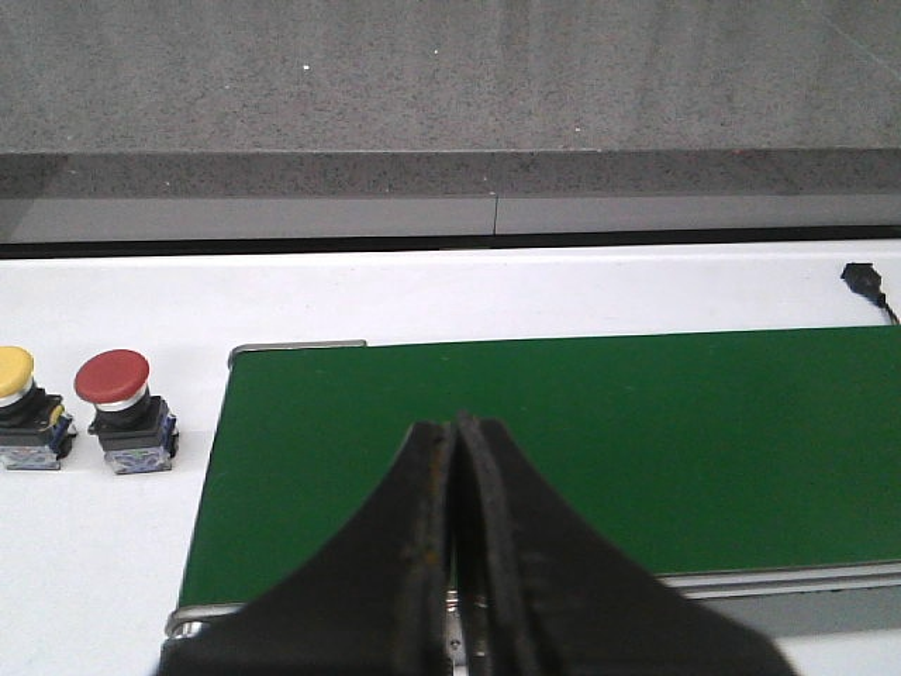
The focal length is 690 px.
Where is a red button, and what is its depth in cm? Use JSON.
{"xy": [117, 382], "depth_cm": 37.9}
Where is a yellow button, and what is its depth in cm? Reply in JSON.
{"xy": [16, 372], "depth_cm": 38.5}
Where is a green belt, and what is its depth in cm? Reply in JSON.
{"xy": [563, 451], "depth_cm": 35.5}
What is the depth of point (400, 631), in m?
0.06
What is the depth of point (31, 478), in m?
0.42
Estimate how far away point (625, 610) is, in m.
0.06
